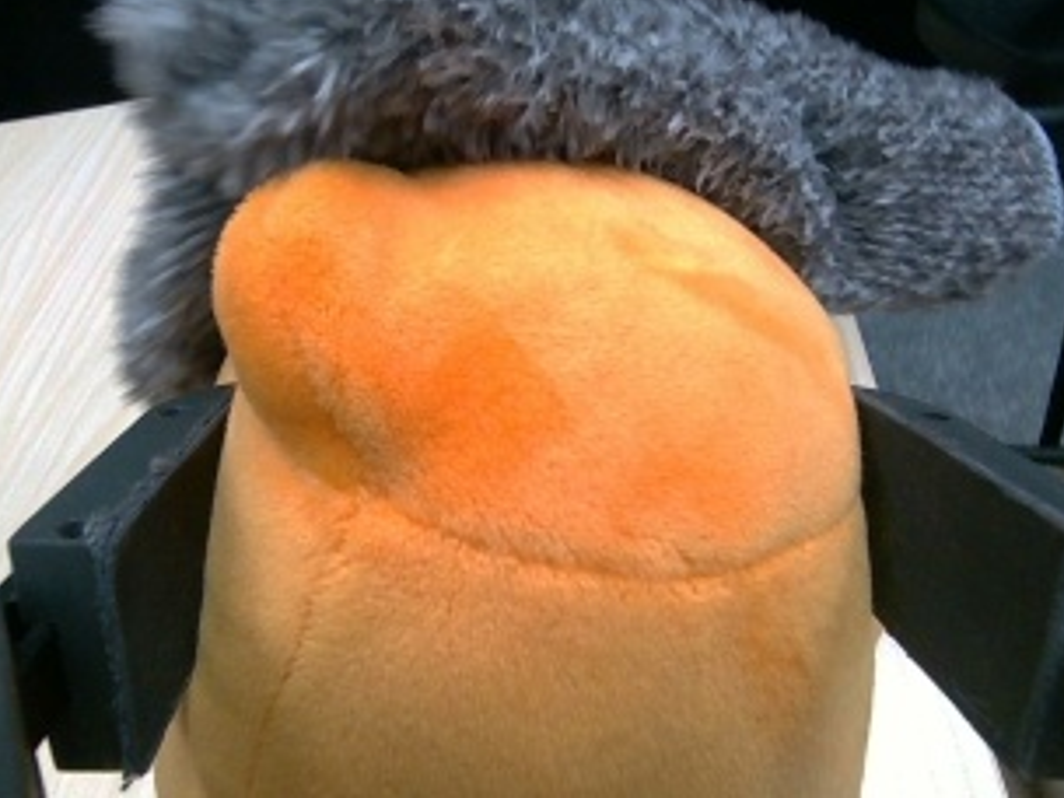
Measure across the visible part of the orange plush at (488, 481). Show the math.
Actual span ≈ 6.4 cm
Endpoints: (223, 477), (860, 488)
Span in the image = √((860 − 223)² + (488 − 477)²) = 637 px
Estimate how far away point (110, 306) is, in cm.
31.9
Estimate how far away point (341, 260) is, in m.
0.07
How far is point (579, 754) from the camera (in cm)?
6.5
